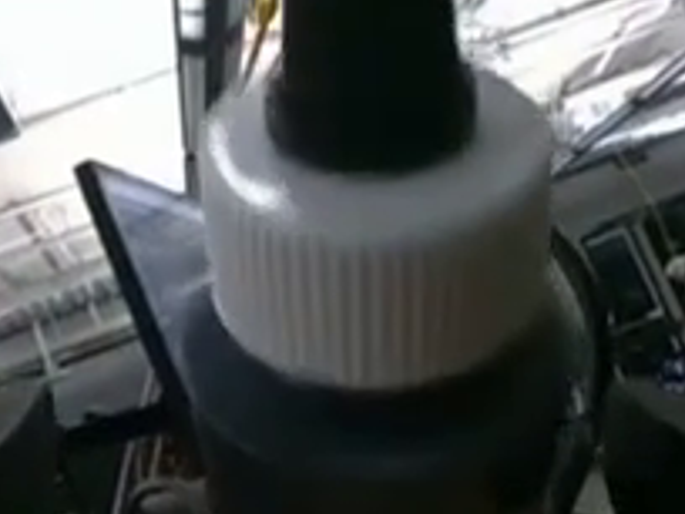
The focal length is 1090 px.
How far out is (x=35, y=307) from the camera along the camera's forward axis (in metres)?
5.226

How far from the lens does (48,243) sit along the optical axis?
17.406ft

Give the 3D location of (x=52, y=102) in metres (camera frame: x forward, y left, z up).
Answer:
(4.331, 1.192, 0.629)

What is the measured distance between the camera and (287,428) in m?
0.086

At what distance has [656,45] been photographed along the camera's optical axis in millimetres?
5394

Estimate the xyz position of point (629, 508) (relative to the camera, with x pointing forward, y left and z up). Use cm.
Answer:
(10.5, -2.6, -2.3)

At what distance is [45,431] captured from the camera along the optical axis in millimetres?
99

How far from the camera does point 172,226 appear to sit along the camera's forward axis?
986 mm

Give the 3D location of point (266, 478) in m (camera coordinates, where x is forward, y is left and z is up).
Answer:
(0.088, 0.006, -0.018)

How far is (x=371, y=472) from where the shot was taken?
8.5 centimetres

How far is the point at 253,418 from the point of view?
0.088 meters

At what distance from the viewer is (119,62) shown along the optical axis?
426.2 cm
